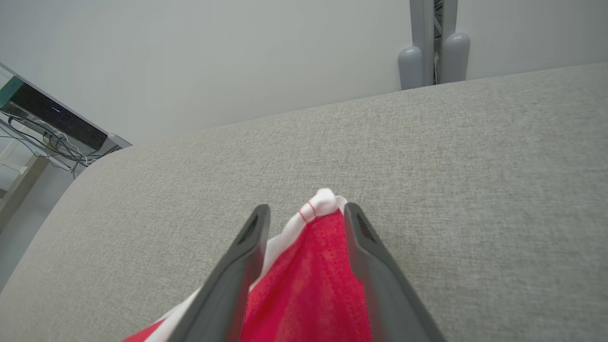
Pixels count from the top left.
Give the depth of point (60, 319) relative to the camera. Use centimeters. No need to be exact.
About 17 cm

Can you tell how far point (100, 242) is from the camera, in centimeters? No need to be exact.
About 20 cm

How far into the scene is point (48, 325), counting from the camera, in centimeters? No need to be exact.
About 17 cm

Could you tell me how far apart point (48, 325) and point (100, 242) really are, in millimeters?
About 71 mm

